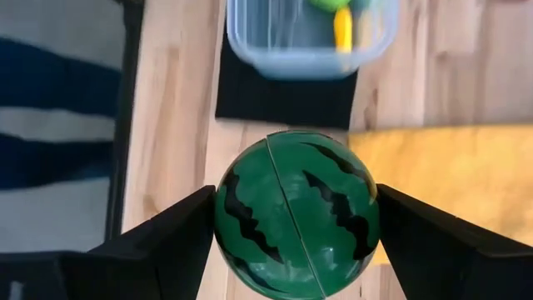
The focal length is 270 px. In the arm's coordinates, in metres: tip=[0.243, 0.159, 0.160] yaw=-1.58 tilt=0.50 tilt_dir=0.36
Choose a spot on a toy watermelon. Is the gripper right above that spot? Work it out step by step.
Toy watermelon: at (296, 212)
Spot straight below the gripper: (298, 196)
Error right in the image ≈ 0.003 m
Error up in the image ≈ -0.003 m
Image right, in the arm's axes = (cos(yaw), sin(yaw)) = (cos(-1.58), sin(-1.58)) = (-0.009, -1.000)
Image up, in the arm's axes = (-sin(yaw), cos(yaw)) = (1.000, -0.009)
Move = error right × image right + error up × image up = 0.003 × (-0.009, -1.000) + (-0.003) × (1.000, -0.009) = (-0.003, -0.003) m
Target = tip + move = (0.243, 0.159) + (-0.003, -0.003) = (0.240, 0.156) m
Distance to move = √((-0.003)² + (-0.003)²) = 0.004 m
Lined up (within 0.02 m)? 0.004 < 0.02, so yes
